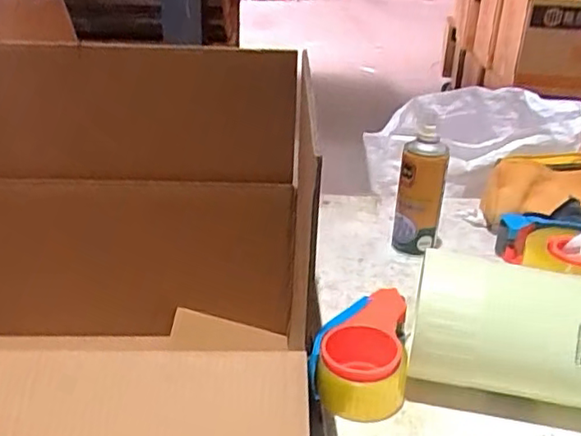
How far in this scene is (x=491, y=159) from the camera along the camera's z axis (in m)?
1.071

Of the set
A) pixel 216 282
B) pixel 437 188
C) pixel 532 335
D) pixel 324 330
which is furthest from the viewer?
pixel 216 282

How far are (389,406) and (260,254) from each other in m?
0.526

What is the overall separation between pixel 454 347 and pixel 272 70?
20.05 inches

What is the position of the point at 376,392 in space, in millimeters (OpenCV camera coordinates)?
(81, 164, 574)

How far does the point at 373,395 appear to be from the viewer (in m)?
0.577

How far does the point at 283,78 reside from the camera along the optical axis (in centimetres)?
88.9

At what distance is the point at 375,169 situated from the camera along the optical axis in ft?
3.654

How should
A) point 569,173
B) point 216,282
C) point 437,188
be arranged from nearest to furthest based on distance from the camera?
1. point 437,188
2. point 569,173
3. point 216,282

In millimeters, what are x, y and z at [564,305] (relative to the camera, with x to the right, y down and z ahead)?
(259, 83, 579)

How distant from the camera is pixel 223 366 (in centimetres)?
61.5

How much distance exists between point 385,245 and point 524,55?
3.999 ft

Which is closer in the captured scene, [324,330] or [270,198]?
[324,330]

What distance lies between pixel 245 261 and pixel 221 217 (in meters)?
0.093

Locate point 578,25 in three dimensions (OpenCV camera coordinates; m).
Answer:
(0.809, -0.540, 1.720)

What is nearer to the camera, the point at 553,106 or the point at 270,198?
the point at 270,198

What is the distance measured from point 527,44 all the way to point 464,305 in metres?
1.463

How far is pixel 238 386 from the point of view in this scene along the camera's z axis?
24.17 inches

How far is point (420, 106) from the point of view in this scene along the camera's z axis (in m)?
1.211

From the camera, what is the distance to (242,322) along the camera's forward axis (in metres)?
1.139

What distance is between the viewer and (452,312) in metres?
0.577

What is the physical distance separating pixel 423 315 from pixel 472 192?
1.919 ft

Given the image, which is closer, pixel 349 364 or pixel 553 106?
pixel 349 364
